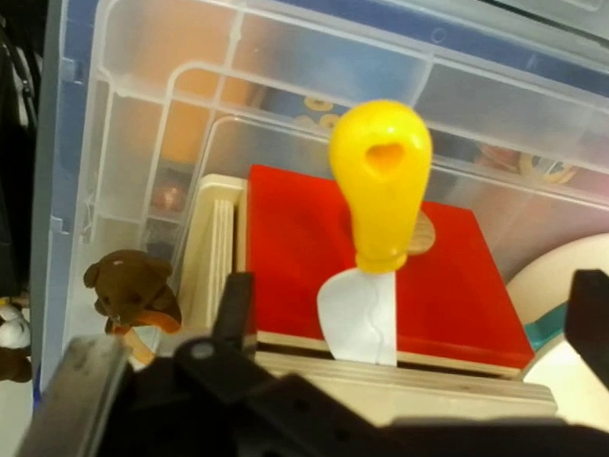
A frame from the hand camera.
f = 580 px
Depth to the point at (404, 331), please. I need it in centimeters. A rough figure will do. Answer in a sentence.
Looking through the camera, the point at (404, 331) is about 20 centimeters away.

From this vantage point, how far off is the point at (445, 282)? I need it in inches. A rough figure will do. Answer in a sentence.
In this image, the depth of the point at (445, 282) is roughly 9 inches.

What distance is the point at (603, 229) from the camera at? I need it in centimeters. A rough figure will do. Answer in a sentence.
Looking through the camera, the point at (603, 229) is about 32 centimeters away.

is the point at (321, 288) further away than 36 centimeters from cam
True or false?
False

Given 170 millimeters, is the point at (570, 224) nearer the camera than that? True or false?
False

